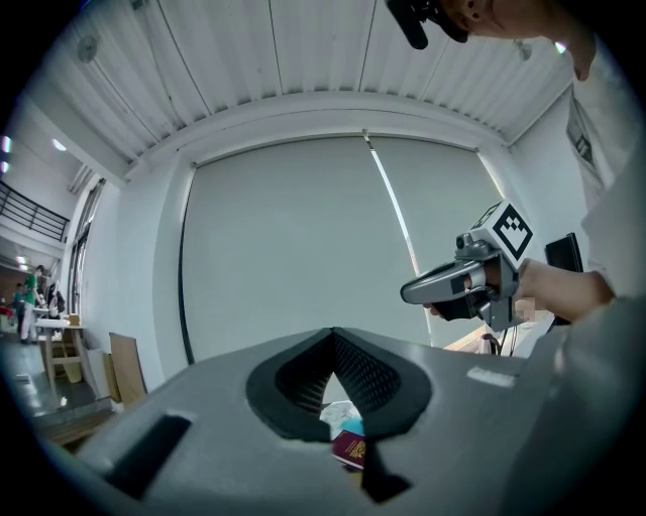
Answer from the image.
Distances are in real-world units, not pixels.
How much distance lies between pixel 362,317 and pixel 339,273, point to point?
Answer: 12in.
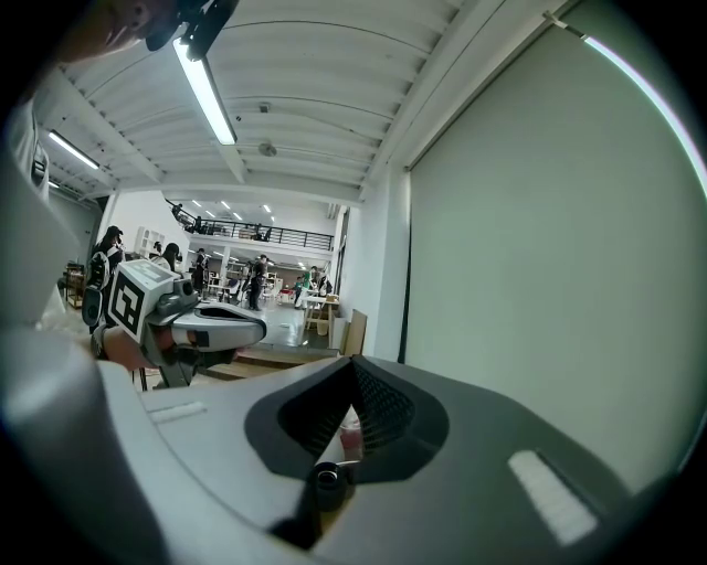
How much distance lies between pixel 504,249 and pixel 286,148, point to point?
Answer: 97in.
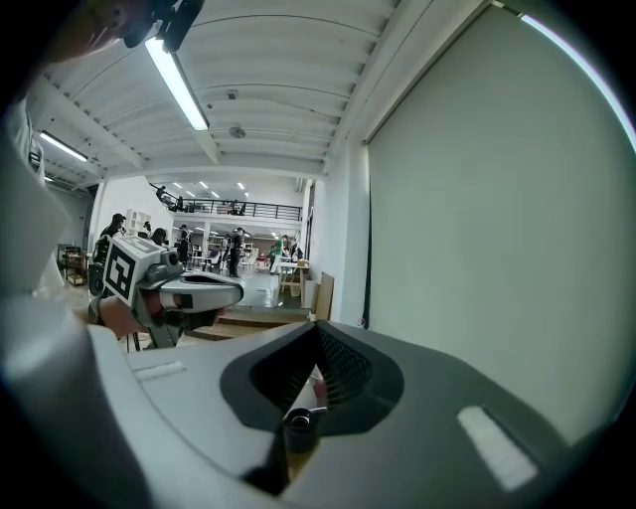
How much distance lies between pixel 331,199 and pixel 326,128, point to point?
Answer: 39in.
